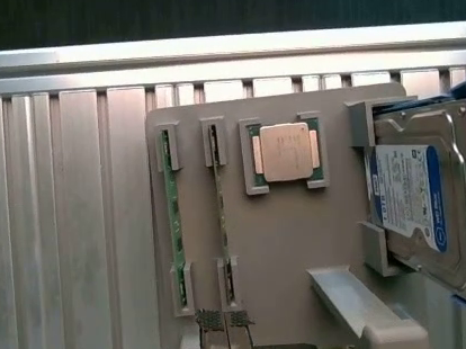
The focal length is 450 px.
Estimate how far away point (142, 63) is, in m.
0.365
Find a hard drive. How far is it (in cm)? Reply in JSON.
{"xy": [447, 203], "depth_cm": 22.9}
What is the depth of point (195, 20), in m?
1.206
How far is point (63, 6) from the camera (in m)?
1.204
